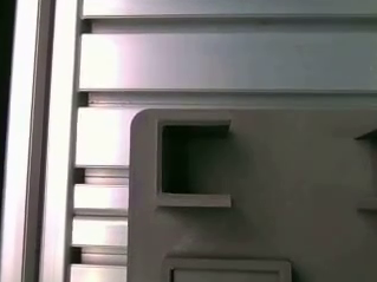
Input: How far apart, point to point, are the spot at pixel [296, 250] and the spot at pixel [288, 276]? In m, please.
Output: 0.016 metres
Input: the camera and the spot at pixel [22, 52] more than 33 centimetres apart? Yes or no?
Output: No
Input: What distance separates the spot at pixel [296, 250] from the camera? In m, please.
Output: 0.221 metres
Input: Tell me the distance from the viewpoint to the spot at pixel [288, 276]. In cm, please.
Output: 20.9 centimetres
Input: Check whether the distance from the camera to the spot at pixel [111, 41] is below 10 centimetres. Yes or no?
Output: No
